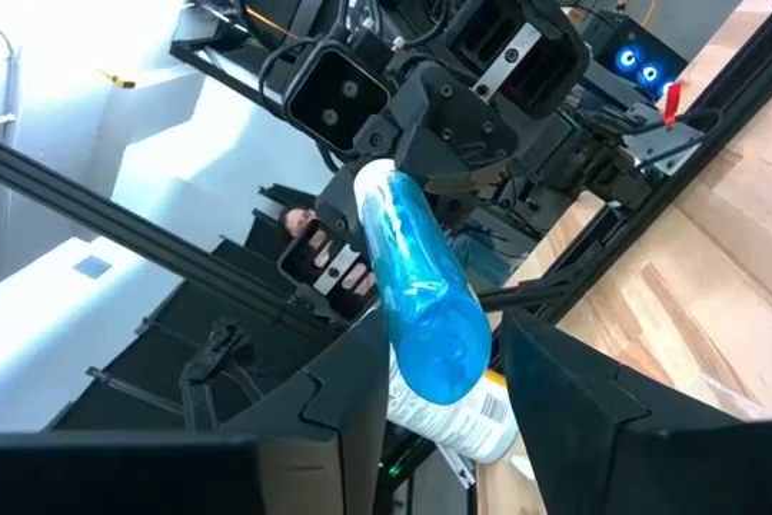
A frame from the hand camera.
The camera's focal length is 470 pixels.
Depth reading at the blue tube near x=438, y=328? No need to be exact.
10 cm
